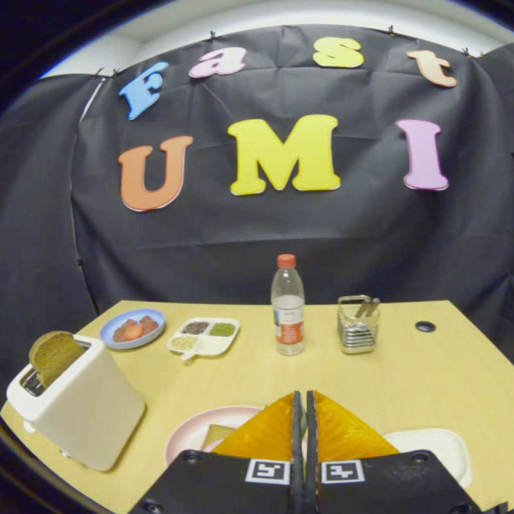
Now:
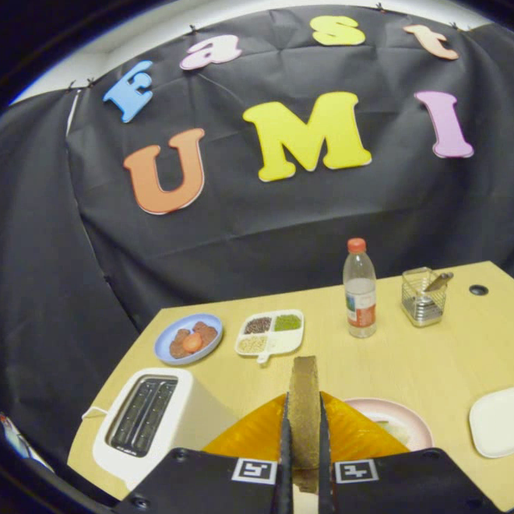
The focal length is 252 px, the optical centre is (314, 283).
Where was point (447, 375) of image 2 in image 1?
[359, 405]
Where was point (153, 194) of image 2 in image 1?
[136, 191]
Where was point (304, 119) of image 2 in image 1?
[282, 139]
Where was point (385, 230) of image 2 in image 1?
[343, 257]
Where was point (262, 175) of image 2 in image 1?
[234, 189]
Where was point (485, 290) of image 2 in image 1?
[433, 328]
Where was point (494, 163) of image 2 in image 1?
[472, 200]
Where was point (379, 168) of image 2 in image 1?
[347, 194]
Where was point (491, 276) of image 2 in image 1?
[444, 314]
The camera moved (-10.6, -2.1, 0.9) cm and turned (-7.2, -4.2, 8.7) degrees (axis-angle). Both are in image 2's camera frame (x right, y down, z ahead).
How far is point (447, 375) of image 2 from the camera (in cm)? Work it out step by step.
In image 1: (359, 405)
Lens distortion: too large to triangulate
Depth: about 37.9 cm
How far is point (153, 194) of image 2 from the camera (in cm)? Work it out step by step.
In image 1: (136, 191)
Lens distortion: too large to triangulate
Depth: about 69.0 cm
